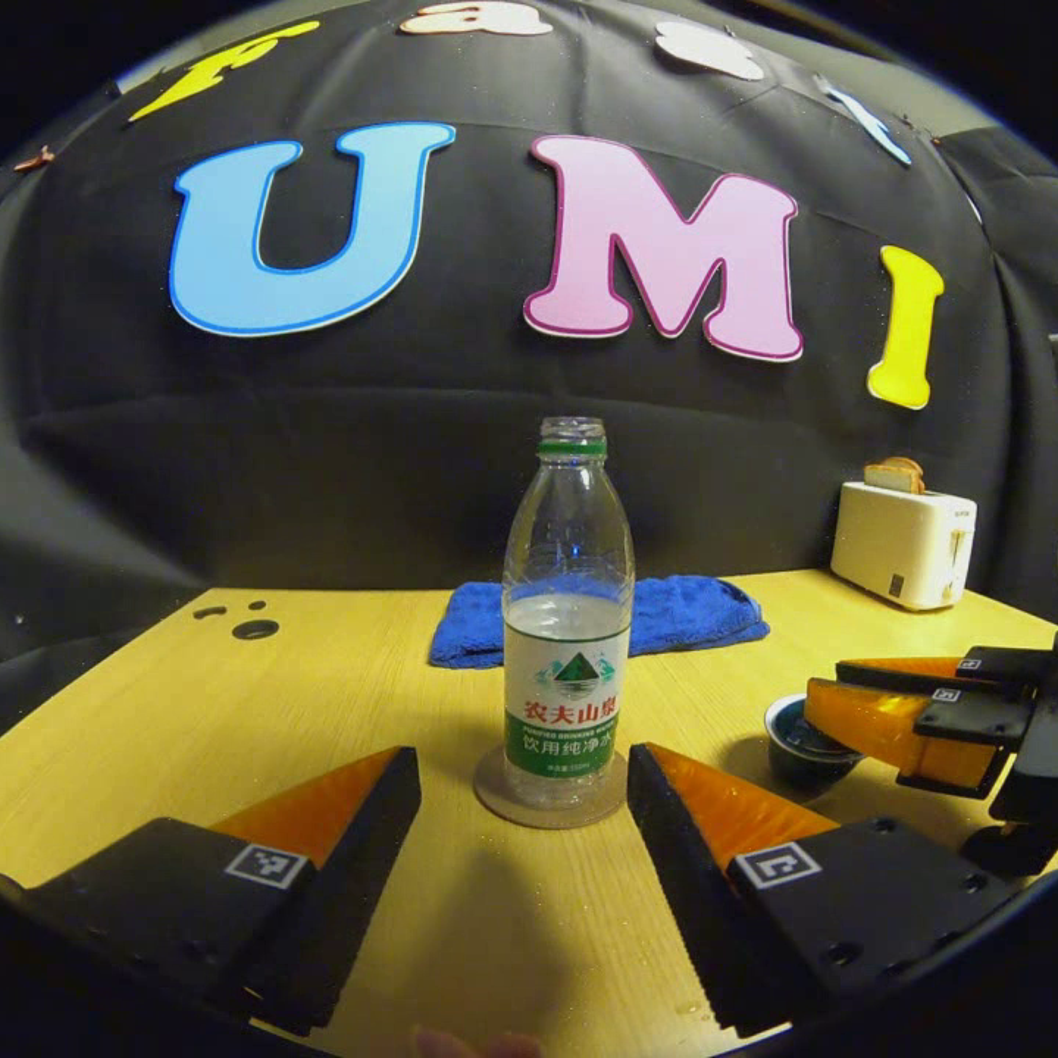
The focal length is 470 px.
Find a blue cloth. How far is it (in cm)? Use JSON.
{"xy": [697, 614], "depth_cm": 44.8}
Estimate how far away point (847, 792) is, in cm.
18.9
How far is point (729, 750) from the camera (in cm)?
26.5
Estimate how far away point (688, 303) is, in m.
0.422
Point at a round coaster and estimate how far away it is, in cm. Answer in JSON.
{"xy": [488, 776], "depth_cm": 25.0}
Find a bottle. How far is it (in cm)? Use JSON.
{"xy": [566, 553], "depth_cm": 19.2}
